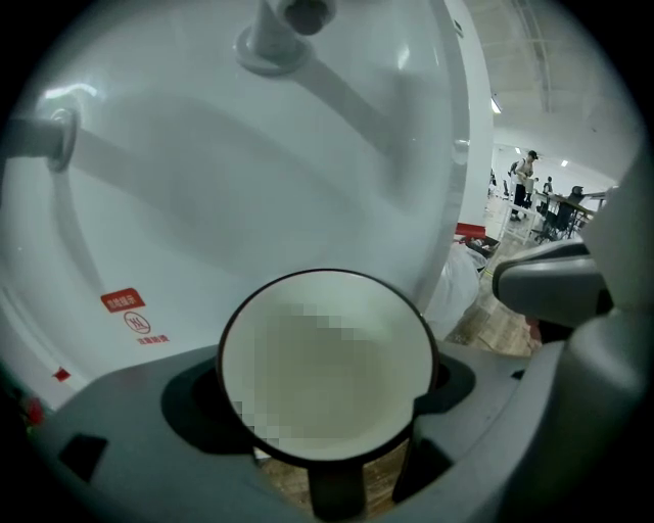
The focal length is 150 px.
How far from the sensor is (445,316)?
0.29 metres

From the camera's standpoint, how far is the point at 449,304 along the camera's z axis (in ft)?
0.94

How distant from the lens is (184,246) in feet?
0.25

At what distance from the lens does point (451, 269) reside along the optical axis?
276mm

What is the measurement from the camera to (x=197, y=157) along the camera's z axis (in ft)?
0.22

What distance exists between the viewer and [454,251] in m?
0.28
